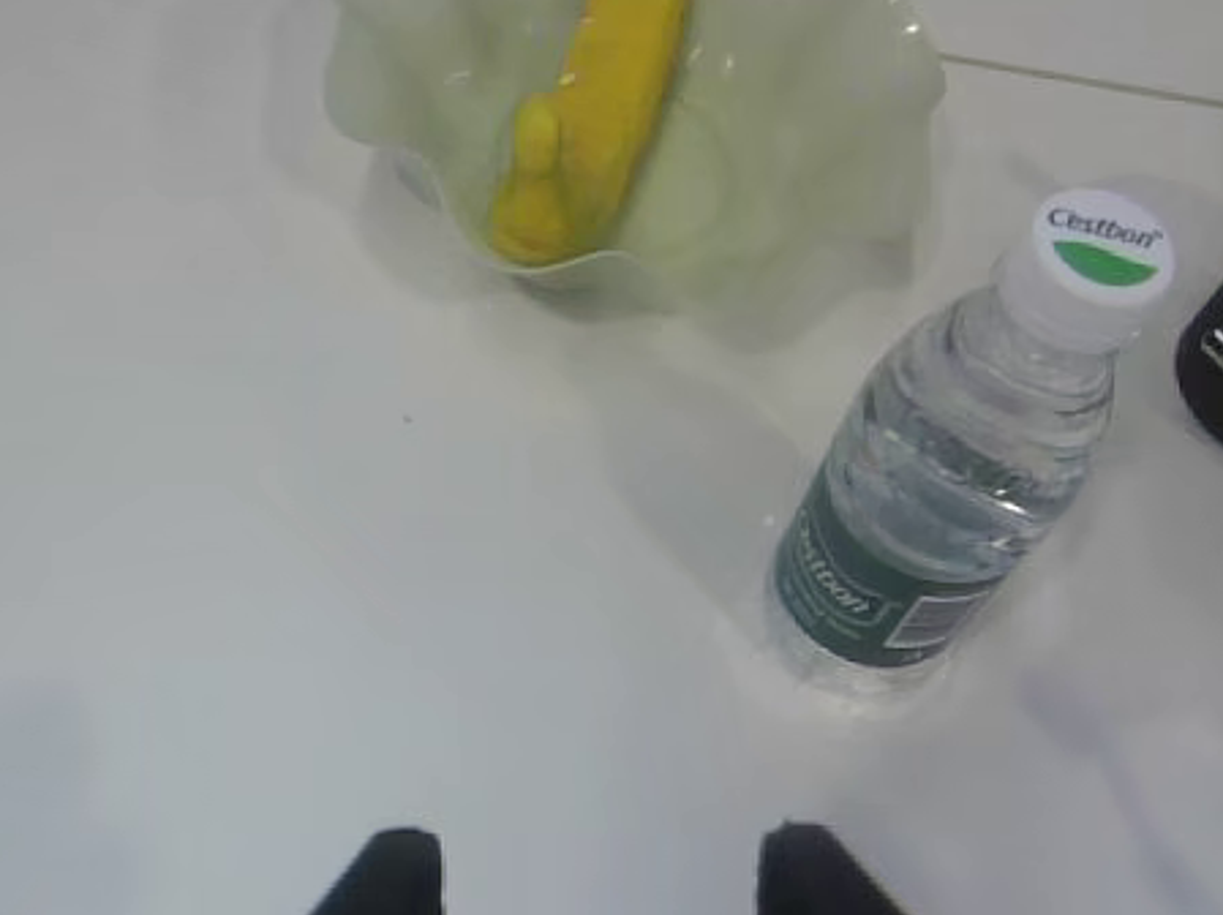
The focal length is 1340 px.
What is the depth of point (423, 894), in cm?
10.6
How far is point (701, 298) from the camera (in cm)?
48.7
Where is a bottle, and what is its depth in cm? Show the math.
Position in the image: (960, 453)
Opposite edges: (883, 363), (1060, 513)
Size in the image = √((1060 - 883)² + (513 - 363)²) = 232 px
Actual size ≈ 5.6 cm
Depth = focal length × actual size / size in the image = 1340 × 5.6 / 232 = 32.3 cm
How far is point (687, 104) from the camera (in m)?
0.530
